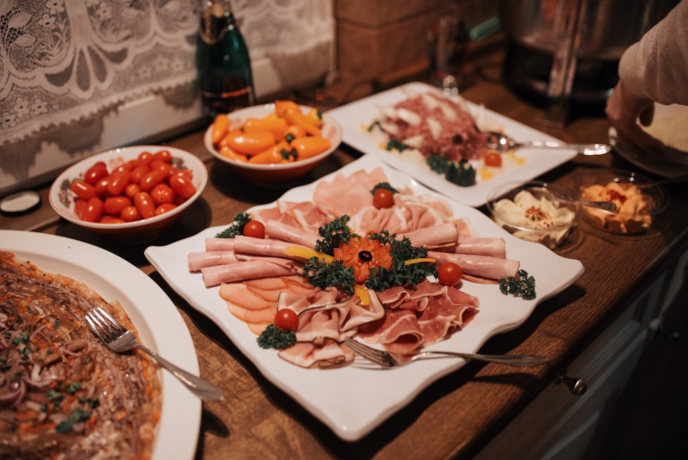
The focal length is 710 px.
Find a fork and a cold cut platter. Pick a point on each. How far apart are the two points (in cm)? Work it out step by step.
Fork: at (428, 354), depth ~ 60.1 cm
Cold cut platter: at (365, 382), depth ~ 58.4 cm
Gap across the image ~ 5.8 cm
Depth gap = 60.1 - 58.4 = 1.7 cm
Straight-line distance = sqrt(gap across the image**2 + depth gap**2) = sqrt(5.8**2 + 1.7**2) = 6.0 cm
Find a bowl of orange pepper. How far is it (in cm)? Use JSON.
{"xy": [274, 142], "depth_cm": 82.7}
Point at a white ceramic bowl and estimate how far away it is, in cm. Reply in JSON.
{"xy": [113, 162], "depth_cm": 78.8}
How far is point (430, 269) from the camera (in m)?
0.682
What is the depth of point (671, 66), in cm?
66.4
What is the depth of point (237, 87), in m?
0.912
